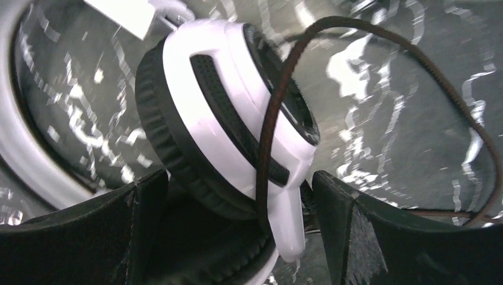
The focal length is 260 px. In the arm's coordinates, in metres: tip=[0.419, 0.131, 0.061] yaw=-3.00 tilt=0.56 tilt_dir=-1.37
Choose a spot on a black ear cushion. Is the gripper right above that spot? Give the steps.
Black ear cushion: pixel (187, 164)
Spot straight below the gripper: (238, 175)
Error right in the image ≈ -0.016 m
Error up in the image ≈ 0.024 m
Image right, in the arm's axes = (cos(yaw), sin(yaw)) = (cos(-3.00), sin(-3.00)) = (-0.990, -0.141)
Image up, in the arm's axes = (-sin(yaw), cos(yaw)) = (0.141, -0.990)
Move = error right * image right + error up * image up = -0.016 * (-0.990, -0.141) + 0.024 * (0.141, -0.990) = (0.019, -0.022) m
Goal = tip + move = (0.419, 0.131) + (0.019, -0.022) = (0.438, 0.109) m
Length of the move = sqrt(0.019^2 + (-0.022)^2) = 0.029 m
Lined up (within 0.02 m)? 0.029 >= 0.02, so no
